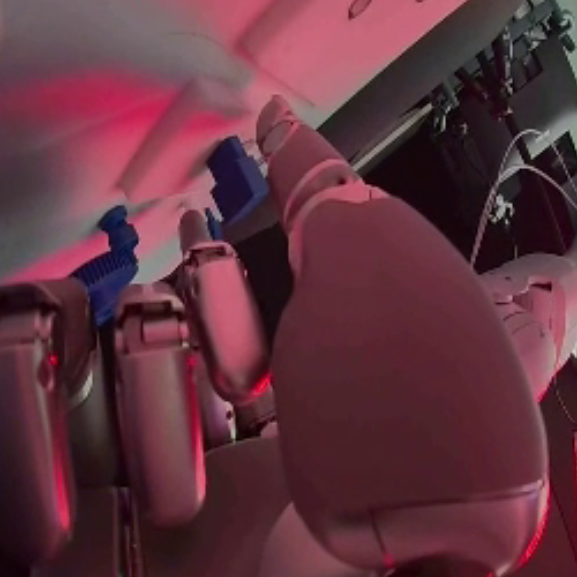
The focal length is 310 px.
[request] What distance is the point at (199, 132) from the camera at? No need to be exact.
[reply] It's about 110 mm away.
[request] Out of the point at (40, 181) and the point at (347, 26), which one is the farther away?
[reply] That would be the point at (347, 26).
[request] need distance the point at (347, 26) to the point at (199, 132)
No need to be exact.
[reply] The distance is about 71 mm.
